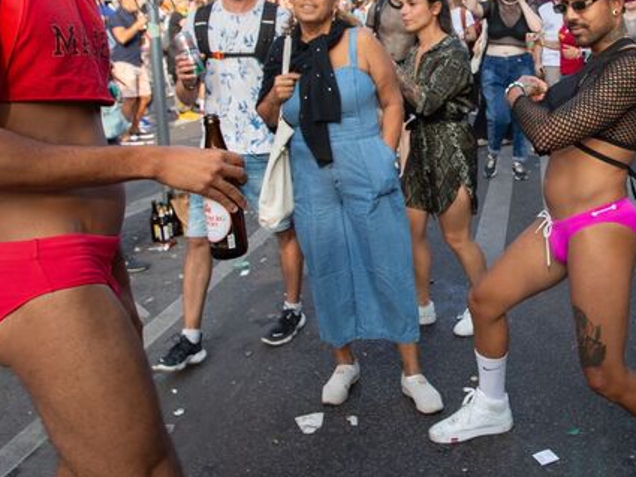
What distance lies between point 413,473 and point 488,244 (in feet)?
10.4

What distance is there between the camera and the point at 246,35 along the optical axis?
4.77 metres

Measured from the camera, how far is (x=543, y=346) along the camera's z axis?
4.37 metres

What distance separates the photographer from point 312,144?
3822 millimetres

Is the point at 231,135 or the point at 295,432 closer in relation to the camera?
the point at 295,432

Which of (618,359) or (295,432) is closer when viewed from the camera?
(618,359)

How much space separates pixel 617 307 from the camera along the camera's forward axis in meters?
2.76

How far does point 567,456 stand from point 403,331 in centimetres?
97

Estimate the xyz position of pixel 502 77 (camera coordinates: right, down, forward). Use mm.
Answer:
(1975, -1745, 8548)

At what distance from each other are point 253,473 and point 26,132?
2.05m

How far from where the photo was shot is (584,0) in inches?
110

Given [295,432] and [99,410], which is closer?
[99,410]

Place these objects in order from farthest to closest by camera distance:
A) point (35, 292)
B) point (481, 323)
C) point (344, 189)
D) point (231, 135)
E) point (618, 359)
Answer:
1. point (231, 135)
2. point (344, 189)
3. point (481, 323)
4. point (618, 359)
5. point (35, 292)

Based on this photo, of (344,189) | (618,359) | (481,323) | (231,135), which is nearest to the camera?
(618,359)

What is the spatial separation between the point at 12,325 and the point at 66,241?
19cm

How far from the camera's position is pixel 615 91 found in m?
2.74

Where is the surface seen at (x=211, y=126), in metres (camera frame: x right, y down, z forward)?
(-0.52, -0.60, 4.48)

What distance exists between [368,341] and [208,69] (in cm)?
180

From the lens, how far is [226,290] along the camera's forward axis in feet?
19.2

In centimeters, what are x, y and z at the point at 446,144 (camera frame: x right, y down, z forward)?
(72, -53, 452)

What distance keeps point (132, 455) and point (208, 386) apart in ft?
8.19

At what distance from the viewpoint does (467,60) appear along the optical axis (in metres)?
4.49

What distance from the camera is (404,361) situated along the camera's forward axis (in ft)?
12.9
